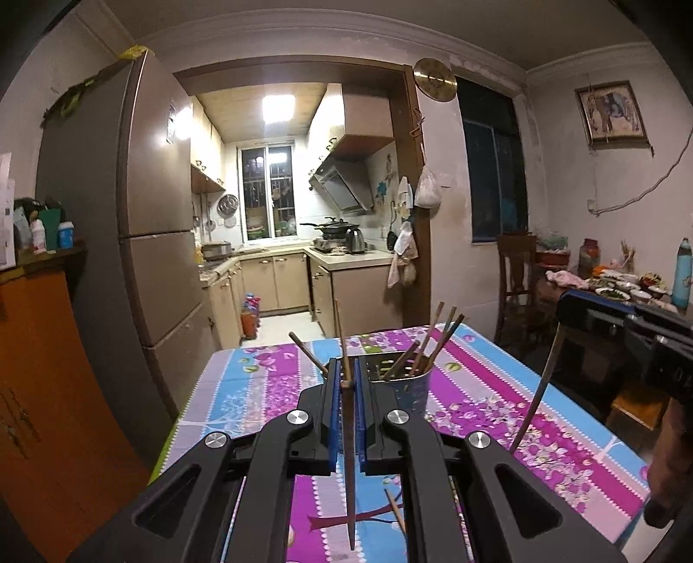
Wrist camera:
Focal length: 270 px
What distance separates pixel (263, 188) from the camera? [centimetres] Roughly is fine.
330

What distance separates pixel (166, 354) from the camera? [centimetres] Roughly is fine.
75

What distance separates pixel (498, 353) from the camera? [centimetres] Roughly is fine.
60

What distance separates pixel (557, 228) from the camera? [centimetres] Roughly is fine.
174

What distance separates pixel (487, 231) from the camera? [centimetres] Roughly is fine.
178

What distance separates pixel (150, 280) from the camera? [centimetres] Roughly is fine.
71

